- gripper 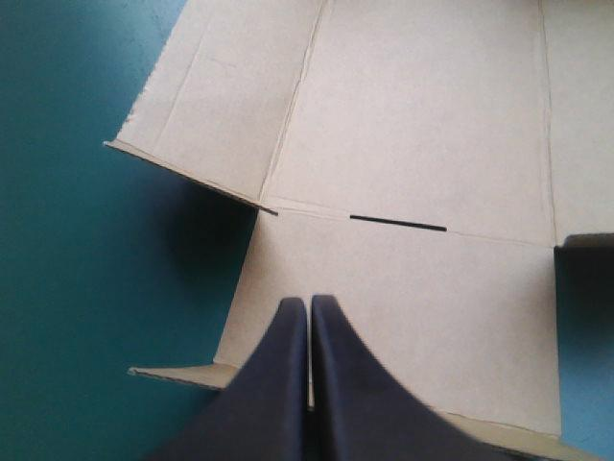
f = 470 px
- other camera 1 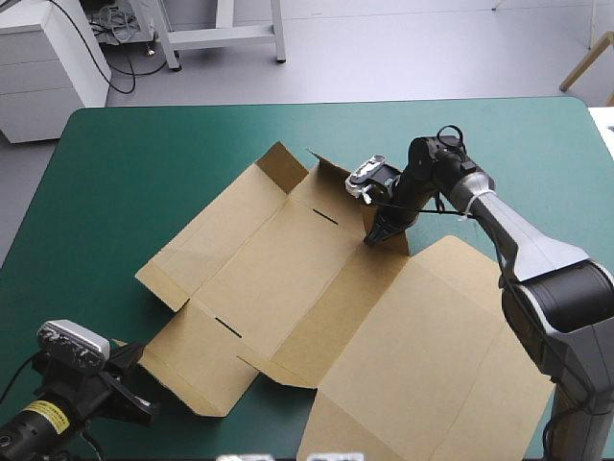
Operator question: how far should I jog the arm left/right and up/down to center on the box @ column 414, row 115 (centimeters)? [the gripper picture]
right: 7.7 cm / up: 1.4 cm
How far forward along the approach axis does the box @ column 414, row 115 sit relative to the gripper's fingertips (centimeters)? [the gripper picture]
22.9 cm
